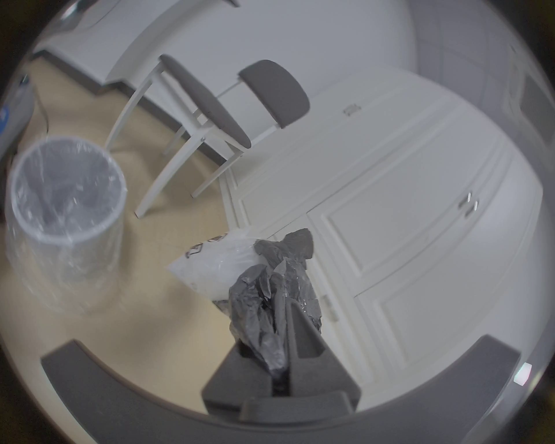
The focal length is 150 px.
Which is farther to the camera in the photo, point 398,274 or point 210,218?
point 210,218

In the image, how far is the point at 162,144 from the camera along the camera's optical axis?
696mm

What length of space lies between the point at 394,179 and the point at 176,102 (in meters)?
0.818

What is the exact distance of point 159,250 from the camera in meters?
0.430

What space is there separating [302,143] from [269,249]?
889 mm

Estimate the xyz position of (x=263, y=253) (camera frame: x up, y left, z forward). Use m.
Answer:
(-0.023, 0.011, 0.111)

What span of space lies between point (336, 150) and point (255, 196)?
1.711ft

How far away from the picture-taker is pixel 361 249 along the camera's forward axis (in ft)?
1.696

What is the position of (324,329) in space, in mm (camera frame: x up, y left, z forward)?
(-396, -173, 472)

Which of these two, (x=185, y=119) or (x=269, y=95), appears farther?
(x=269, y=95)

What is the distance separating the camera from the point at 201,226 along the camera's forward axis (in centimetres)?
69.8

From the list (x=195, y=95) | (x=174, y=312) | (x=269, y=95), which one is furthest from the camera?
(x=269, y=95)

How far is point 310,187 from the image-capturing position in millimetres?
711

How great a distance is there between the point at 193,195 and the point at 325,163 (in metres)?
0.728

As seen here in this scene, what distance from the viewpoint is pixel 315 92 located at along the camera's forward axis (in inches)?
42.74

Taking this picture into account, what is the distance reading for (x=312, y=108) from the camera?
0.911 meters

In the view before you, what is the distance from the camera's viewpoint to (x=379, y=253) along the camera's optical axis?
47.9 cm

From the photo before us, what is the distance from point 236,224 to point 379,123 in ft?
3.281

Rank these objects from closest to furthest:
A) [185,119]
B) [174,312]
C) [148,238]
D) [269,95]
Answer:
[185,119]
[174,312]
[148,238]
[269,95]

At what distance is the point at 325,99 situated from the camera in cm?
88.1

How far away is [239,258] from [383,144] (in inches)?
32.55

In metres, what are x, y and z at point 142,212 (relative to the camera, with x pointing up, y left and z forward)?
(0.034, 0.468, 0.410)

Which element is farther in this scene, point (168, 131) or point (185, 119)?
point (168, 131)
